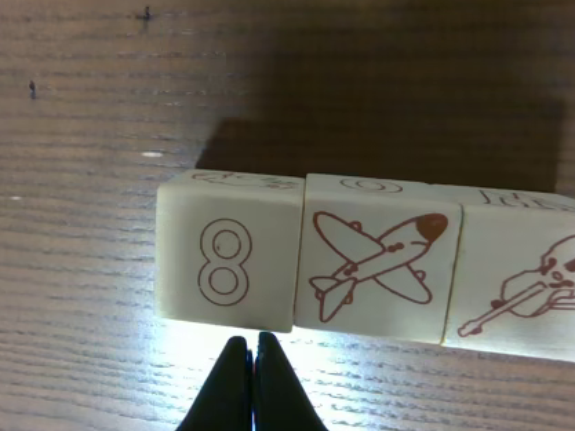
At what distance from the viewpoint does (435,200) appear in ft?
0.30

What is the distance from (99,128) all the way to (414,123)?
0.273 ft

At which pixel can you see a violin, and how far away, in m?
[538, 289], 0.090 m

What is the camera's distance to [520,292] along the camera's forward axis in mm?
90

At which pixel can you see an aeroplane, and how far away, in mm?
[375,278], 91 mm

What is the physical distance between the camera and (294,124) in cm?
11.6

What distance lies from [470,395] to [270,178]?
0.08 metres

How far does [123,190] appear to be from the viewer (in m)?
0.12

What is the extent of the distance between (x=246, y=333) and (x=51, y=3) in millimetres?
105

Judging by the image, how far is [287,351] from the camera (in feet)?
0.42

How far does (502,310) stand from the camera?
91mm

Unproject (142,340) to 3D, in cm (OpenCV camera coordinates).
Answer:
(-4.4, 3.8, 13.1)

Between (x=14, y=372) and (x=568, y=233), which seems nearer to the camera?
(x=568, y=233)

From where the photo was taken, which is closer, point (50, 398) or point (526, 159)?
point (526, 159)

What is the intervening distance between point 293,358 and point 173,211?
0.06 m

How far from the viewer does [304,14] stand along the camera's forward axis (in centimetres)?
11.1

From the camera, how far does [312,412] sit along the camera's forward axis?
0.214ft

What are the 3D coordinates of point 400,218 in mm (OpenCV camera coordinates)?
(21, 0, 89)
